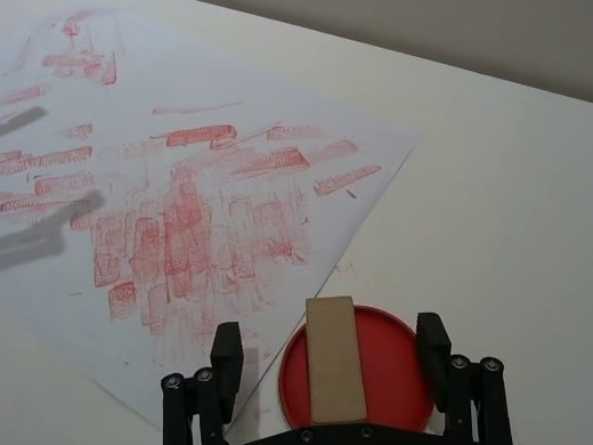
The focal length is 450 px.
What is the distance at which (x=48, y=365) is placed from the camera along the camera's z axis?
0.202m

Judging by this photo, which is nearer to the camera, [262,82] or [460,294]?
[460,294]

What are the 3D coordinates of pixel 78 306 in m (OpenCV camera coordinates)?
(-0.103, 0.040, 0.217)

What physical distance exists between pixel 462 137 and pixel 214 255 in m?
0.166

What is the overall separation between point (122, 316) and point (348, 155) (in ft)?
0.494

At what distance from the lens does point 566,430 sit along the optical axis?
0.604 ft

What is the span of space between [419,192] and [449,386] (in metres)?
0.132

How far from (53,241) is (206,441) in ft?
0.506

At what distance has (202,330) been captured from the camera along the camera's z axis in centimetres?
20.9

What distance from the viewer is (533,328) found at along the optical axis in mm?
210

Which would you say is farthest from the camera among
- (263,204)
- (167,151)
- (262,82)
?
(262,82)

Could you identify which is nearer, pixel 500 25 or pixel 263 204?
pixel 263 204

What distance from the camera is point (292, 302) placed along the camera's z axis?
21.7 cm

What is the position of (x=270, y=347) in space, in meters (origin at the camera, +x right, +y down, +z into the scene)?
(-0.011, 0.057, 0.205)

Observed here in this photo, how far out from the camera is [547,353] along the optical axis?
0.667 feet

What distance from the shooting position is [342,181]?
0.846 feet

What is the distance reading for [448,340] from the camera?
0.160m
